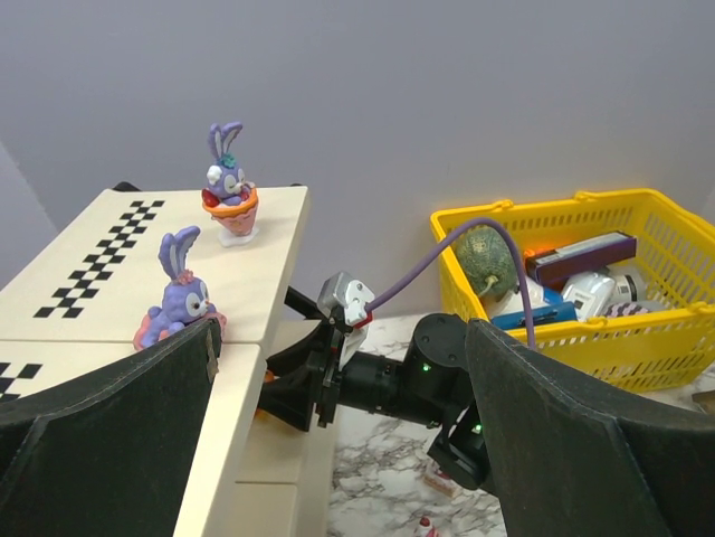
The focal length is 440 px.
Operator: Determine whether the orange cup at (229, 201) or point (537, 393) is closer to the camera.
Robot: point (537, 393)
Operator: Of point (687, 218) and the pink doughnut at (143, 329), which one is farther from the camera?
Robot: point (687, 218)
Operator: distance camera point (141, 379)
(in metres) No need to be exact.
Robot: 0.10 metres
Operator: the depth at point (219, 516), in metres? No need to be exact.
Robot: 0.24 metres
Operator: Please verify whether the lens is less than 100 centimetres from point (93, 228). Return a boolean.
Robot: true
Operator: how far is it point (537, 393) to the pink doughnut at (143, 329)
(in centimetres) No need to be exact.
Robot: 29 centimetres
